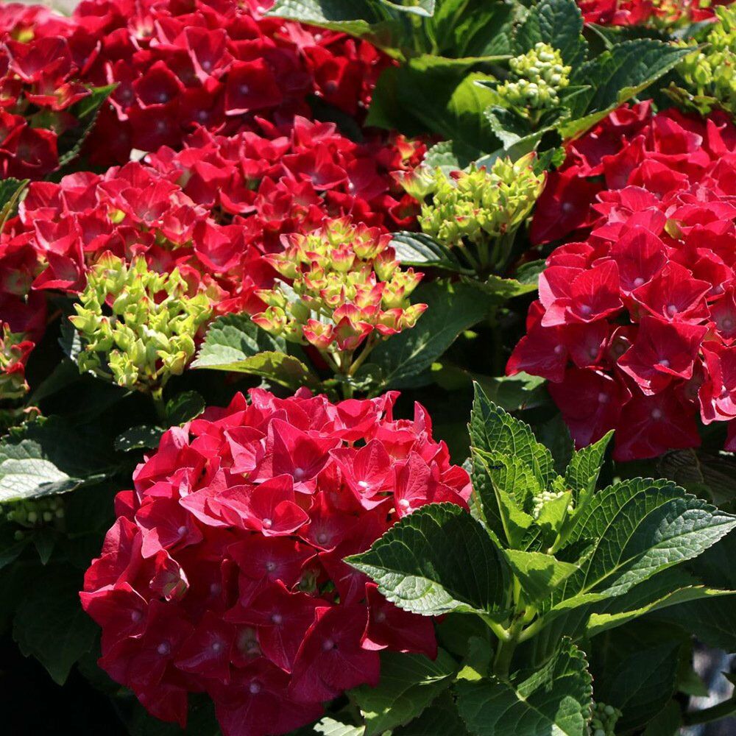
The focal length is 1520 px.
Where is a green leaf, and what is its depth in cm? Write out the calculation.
Pixel: (436, 564)
Opposite edges: (347, 558), (504, 574)
Size in pixels = √((504 − 347)² + (574 − 558)²) = 158 px
Actual size ≈ 6.8 cm
Depth = focal length × actual size / size in pixels = 1520 × 6.8 / 158 = 65.4 cm
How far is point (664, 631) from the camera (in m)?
0.832
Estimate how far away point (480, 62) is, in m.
0.958
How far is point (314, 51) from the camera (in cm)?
94.7
